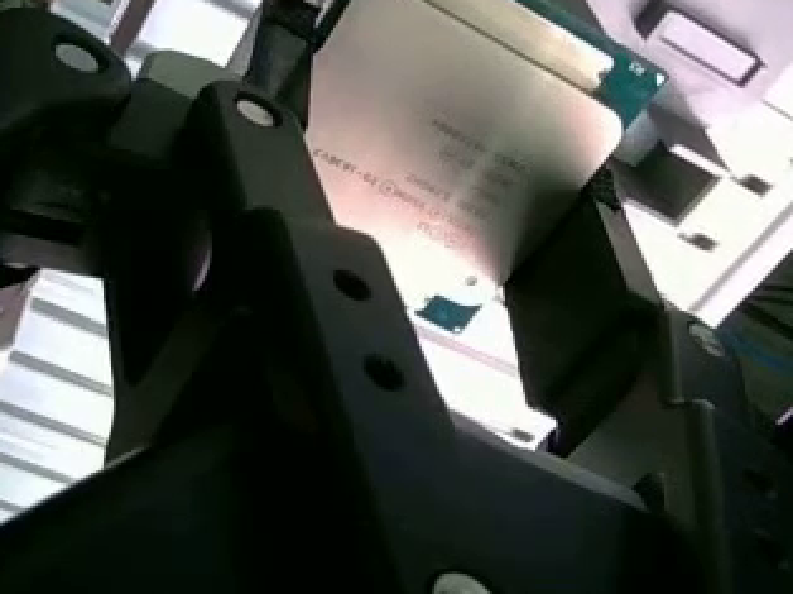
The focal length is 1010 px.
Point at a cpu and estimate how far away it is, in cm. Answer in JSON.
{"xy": [473, 122], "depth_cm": 14.9}
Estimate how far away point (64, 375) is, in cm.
55.1
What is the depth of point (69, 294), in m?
0.52
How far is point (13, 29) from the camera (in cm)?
11.0
